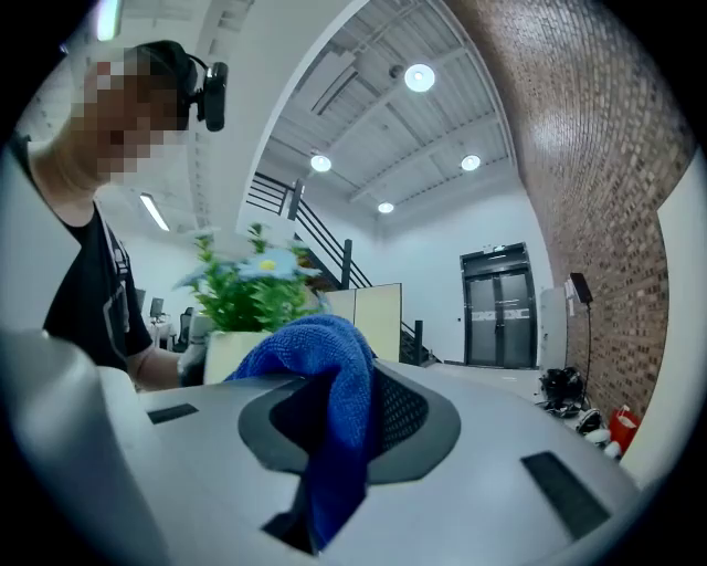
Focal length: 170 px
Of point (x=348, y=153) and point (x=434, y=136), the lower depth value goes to point (x=434, y=136).
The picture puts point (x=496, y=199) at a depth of 13.1 feet.
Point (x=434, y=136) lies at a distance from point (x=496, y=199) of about 8.9 feet.
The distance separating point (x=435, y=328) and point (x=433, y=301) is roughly 3.0 feet.
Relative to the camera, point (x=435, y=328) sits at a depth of 16.5 feet.
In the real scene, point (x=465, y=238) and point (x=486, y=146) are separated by 10.1 feet, point to point.
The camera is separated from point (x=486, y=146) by 11.4 feet.
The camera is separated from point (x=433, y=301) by 17.2 feet.
